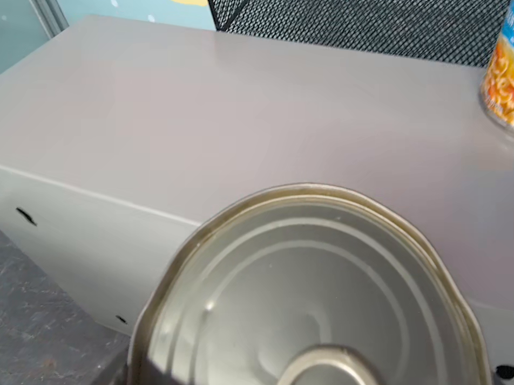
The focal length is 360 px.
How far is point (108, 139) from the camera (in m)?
0.276
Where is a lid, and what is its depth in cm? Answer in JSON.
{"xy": [311, 366], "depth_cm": 7.3}
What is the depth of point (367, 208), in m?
0.095
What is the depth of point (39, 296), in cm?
56.8
